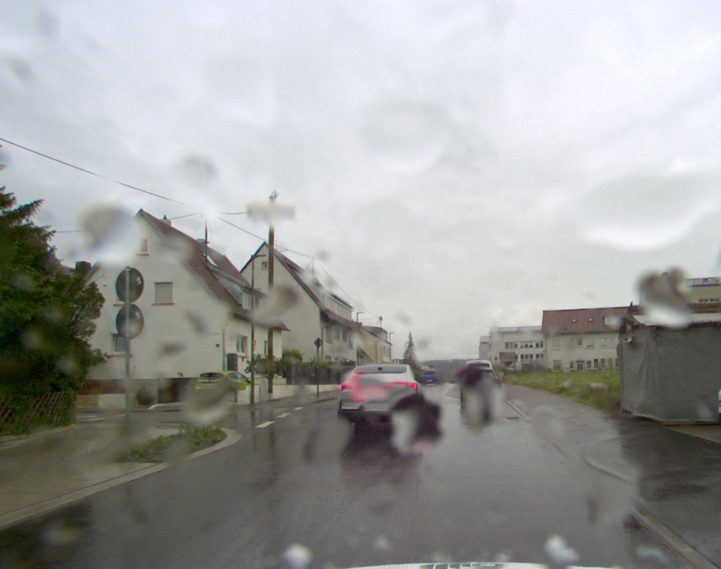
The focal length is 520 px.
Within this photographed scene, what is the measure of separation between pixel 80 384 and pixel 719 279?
79643mm

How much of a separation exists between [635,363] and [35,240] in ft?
42.8

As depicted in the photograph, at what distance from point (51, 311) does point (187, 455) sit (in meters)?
3.89

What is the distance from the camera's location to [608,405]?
1413 cm

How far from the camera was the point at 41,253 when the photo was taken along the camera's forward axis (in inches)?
491

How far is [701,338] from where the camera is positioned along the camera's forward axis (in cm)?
958

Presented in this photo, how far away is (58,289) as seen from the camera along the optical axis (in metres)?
12.7

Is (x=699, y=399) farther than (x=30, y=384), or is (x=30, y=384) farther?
(x=30, y=384)

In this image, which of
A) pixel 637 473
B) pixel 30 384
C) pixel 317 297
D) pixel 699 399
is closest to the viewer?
pixel 637 473

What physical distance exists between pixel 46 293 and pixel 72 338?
3.69 meters

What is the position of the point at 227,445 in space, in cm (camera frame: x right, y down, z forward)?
(-251, 317, 1060)

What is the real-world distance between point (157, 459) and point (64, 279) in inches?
315

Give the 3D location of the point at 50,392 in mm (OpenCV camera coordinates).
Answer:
(-6695, 2508, 12909)

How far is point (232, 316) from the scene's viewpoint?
31.4 m

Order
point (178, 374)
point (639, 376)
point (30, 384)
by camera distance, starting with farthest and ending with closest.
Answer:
point (178, 374)
point (30, 384)
point (639, 376)

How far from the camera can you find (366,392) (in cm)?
1127

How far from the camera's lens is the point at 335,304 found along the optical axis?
54481 mm

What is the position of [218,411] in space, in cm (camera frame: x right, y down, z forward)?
(-513, 487, 2063)

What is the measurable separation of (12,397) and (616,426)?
1222cm

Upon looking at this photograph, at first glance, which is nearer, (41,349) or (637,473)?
(637,473)

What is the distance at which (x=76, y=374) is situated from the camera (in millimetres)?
13838

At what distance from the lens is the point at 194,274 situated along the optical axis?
30614mm

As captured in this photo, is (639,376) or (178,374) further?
(178,374)
